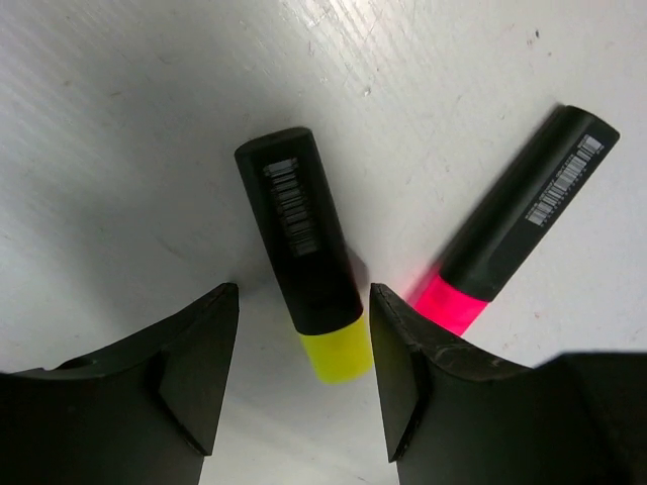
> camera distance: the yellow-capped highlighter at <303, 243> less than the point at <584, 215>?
Yes.
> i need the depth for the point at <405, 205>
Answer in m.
Approx. 0.143 metres.
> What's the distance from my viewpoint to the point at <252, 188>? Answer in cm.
Approx. 12.0 centimetres.
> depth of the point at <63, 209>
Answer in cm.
Approx. 12.1 centimetres.
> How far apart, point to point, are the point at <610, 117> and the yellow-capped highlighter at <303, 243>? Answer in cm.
Approx. 11.7 centimetres.
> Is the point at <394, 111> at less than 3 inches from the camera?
No.
